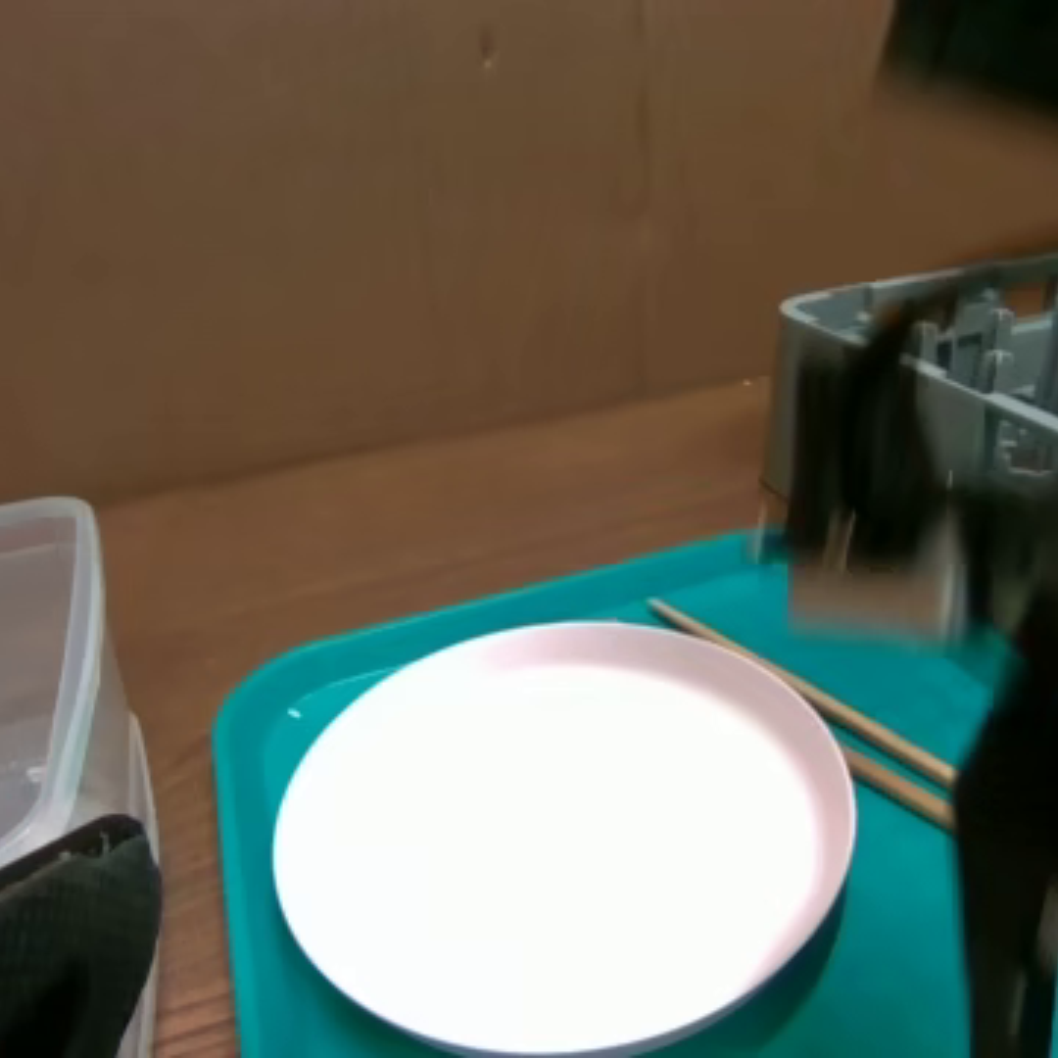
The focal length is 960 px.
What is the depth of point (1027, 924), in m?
0.132
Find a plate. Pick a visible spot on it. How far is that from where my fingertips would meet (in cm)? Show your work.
Where the fingertips would meet: at (612, 869), depth ≈ 9.5 cm
Plate: at (562, 841), depth ≈ 31.4 cm
Forward = object depth - fingertip depth = 31.4 - 9.5 = 21.9 cm
Right of the fingertips ≈ -1.8 cm
Down from the fingertips ≈ 6.8 cm
Distance = sqrt(forward^2 + right^2 + down^2) = sqrt(21.9^2 + (-1.8)^2 + 6.8^2) = 23.0 cm
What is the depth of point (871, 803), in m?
0.333
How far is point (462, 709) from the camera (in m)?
0.362
